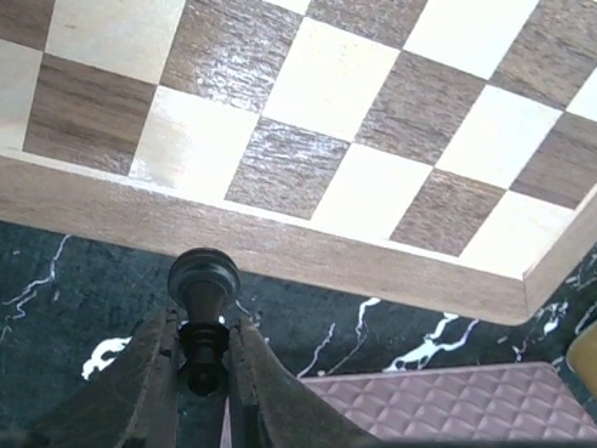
Of the spot at pixel (73, 385) and the spot at pixel (344, 242), the camera is farther from the spot at pixel (73, 385).
The nearer to the camera, of the spot at pixel (158, 344) and the spot at pixel (382, 427), is the spot at pixel (158, 344).
The distance from the camera to the spot at pixel (458, 96) comes out to 19.2 cm.
The spot at pixel (96, 440) lies at a distance from the spot at pixel (344, 242) of about 15.1 cm.
The z-distance from the camera to the spot at pixel (96, 440) is 7.0 cm.
Going straight from the spot at pixel (158, 344) to the spot at pixel (73, 385) covers 16.6 cm.
Seen from the camera, the spot at pixel (219, 302) lies at a depth of 15.3 cm.
